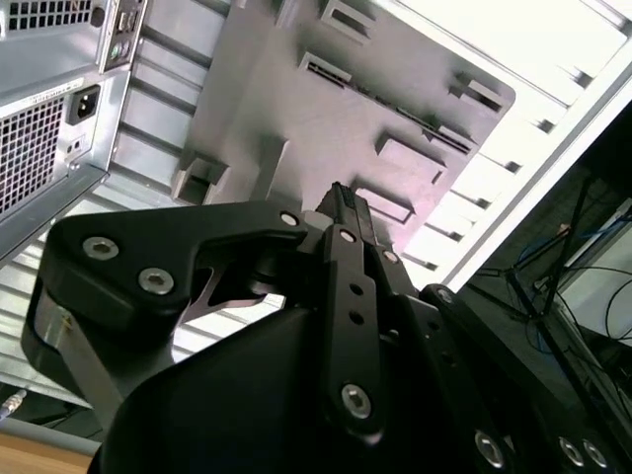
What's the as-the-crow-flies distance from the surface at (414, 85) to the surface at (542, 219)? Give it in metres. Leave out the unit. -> 1.131
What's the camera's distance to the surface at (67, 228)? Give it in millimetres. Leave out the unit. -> 75
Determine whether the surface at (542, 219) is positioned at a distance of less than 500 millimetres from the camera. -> nope
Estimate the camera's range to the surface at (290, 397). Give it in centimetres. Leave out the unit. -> 6.8
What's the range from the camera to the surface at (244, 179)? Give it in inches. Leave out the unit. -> 13.3
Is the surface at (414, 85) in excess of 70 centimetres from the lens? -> nope
